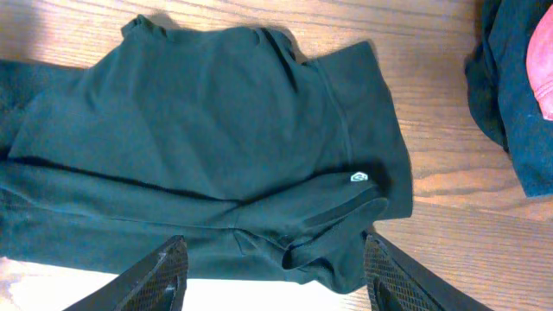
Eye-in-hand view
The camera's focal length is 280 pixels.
Give me the position of the small white logo, taking the gripper's closed fingertip point as the reference, in centimeters along the camera axes (x right, y down, z forward). (9.2, -1.1, 20.4)
